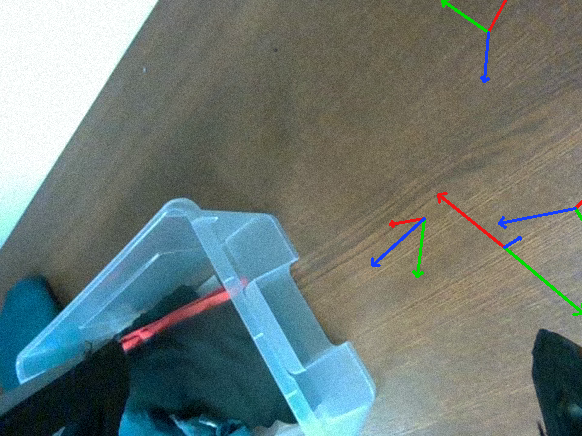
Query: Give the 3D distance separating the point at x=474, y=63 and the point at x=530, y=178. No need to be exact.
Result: 11 centimeters
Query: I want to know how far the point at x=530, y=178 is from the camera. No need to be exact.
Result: 32 centimeters
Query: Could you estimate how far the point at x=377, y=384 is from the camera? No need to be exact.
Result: 41 centimeters
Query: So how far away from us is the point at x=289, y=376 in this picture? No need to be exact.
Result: 30 centimeters
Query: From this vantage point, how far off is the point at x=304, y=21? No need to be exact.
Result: 41 centimeters
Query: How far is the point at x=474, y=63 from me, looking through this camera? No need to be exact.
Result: 33 centimeters
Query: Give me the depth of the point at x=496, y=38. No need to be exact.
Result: 32 centimeters
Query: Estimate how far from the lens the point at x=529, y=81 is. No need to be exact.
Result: 31 centimeters
